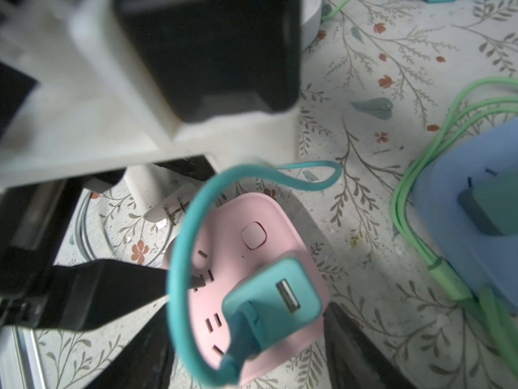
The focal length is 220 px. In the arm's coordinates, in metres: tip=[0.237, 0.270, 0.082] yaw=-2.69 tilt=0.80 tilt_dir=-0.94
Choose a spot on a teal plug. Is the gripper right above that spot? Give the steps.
Teal plug: at (271, 296)
Where the gripper would land: (248, 314)
Error right in the image ~ 0.010 m
Error up in the image ~ 0.007 m
Image right, in the arm's axes = (cos(yaw), sin(yaw)) = (cos(-2.69), sin(-2.69)) = (-0.900, -0.436)
Image up, in the arm's axes = (-sin(yaw), cos(yaw)) = (0.436, -0.900)
Move = error right * image right + error up * image up = 0.010 * (-0.900, -0.436) + 0.007 * (0.436, -0.900) = (-0.006, -0.011) m
New position = tip + move = (0.237, 0.270) + (-0.006, -0.011) = (0.231, 0.259) m
Distance to move = sqrt((-0.006)**2 + (-0.011)**2) = 0.013 m
Lined up (within 0.02 m)? 0.013 < 0.02, so yes
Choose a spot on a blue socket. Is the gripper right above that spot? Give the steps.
Blue socket: at (489, 236)
Where the gripper would land: (248, 314)
Error right in the image ~ 0.128 m
Error up in the image ~ 0.032 m
Image right, in the arm's axes = (cos(yaw), sin(yaw)) = (cos(-2.69), sin(-2.69)) = (-0.900, -0.436)
Image up, in the arm's axes = (-sin(yaw), cos(yaw)) = (0.436, -0.900)
Move = error right * image right + error up * image up = 0.128 * (-0.900, -0.436) + 0.032 * (0.436, -0.900) = (-0.101, -0.085) m
New position = tip + move = (0.237, 0.270) + (-0.101, -0.085) = (0.136, 0.185) m
Distance to move = sqrt((-0.101)**2 + (-0.085)**2) = 0.132 m
Lined up (within 0.02 m)? 0.132 >= 0.02, so no
